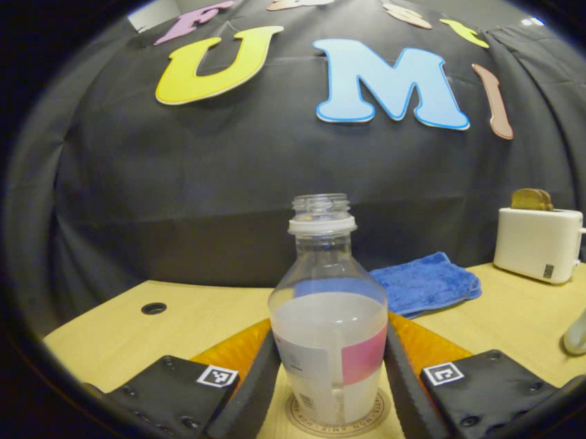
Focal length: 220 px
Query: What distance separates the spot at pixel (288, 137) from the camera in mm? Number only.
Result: 407
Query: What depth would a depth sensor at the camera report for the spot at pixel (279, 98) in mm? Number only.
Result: 400
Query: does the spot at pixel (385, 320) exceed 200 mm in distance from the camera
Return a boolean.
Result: False
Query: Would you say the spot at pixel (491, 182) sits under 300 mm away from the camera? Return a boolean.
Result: False
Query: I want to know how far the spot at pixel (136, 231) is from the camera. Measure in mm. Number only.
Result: 456
